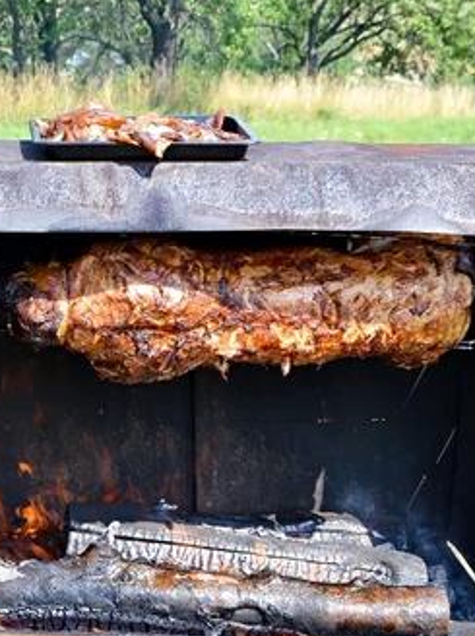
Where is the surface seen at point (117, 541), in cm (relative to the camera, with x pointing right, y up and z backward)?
(-42, -78, -410)

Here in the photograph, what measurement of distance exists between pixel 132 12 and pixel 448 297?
86.1 ft

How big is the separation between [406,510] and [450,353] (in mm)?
662

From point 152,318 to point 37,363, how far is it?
780 mm

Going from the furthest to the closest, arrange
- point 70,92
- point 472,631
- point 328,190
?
point 70,92 > point 472,631 > point 328,190

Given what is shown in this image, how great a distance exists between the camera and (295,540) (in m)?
4.24

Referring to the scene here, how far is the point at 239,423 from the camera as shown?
14.3 ft

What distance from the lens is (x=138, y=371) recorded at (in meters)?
3.67

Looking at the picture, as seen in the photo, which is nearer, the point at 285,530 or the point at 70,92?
the point at 285,530

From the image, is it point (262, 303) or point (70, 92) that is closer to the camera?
point (262, 303)

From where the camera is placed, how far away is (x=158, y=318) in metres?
3.56

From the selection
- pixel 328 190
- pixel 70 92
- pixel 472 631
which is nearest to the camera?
pixel 328 190

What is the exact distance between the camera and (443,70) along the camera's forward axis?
3000 cm

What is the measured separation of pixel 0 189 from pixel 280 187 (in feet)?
2.57

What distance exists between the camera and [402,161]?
3552 mm

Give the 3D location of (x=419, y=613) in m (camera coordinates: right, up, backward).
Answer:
(0.60, -0.98, -3.90)

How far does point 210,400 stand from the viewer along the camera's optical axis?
14.1ft

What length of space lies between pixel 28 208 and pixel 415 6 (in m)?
28.4

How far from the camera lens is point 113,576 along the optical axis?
3.91 metres

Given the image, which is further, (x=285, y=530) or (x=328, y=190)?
(x=285, y=530)

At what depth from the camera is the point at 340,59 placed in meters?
32.5

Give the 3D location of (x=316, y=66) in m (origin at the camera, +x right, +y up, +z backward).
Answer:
(2.11, 6.68, -31.60)

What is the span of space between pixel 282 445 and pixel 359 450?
0.97ft
